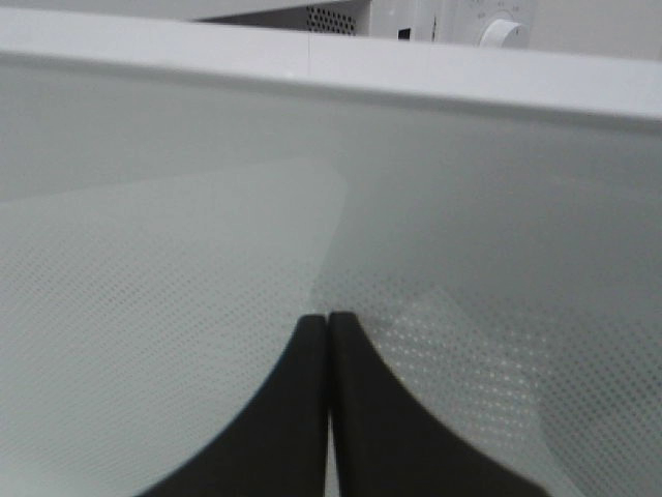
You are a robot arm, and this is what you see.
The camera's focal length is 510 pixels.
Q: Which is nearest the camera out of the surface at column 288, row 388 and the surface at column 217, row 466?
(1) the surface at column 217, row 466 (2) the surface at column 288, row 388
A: 1
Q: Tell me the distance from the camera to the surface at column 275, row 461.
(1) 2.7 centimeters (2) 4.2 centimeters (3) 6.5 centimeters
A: 3
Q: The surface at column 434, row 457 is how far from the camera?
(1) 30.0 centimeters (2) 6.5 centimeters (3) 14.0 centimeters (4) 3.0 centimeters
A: 2
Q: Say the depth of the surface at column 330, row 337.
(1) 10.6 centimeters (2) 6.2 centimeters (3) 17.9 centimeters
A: 1
